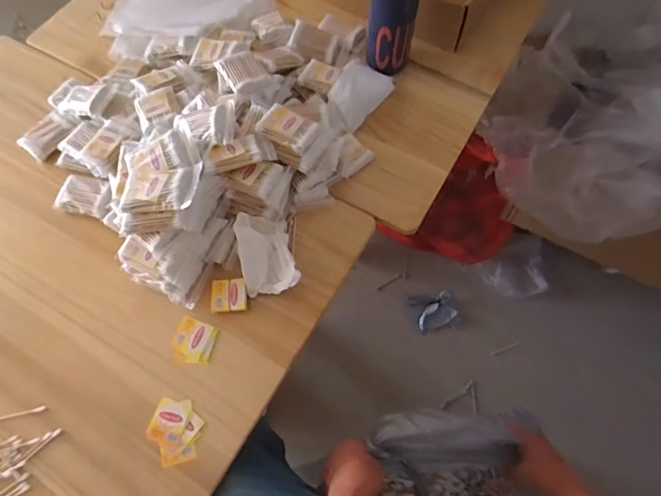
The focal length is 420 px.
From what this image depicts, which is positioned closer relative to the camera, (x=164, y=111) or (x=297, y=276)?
(x=297, y=276)

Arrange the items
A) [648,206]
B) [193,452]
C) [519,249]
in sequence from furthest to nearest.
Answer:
[519,249] > [648,206] > [193,452]

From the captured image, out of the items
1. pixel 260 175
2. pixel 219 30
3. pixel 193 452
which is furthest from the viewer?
pixel 219 30

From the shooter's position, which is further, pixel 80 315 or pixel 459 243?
pixel 459 243

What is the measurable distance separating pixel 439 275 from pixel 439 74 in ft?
1.807

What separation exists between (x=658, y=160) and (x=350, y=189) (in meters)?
0.593

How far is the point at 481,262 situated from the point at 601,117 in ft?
1.471

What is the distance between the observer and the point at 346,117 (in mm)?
630

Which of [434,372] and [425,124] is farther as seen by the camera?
[434,372]

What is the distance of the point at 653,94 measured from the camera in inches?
26.42

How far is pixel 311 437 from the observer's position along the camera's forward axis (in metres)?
0.948

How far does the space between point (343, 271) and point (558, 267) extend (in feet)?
2.408

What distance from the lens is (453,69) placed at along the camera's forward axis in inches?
27.49

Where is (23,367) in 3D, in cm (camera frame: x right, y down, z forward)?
(-38.6, 15.0, 53.2)

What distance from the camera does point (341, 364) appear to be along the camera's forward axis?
3.309 ft

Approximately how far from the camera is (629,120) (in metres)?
0.665

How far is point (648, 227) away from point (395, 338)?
0.566 m

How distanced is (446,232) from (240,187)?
663 millimetres

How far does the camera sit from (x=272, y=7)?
0.748m

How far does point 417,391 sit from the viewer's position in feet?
3.226

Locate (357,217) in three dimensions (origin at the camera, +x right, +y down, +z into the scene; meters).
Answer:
(0.038, -0.043, 0.587)

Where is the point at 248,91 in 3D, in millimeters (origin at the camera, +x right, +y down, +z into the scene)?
(-119, -226, 612)

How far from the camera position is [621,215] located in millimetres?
825
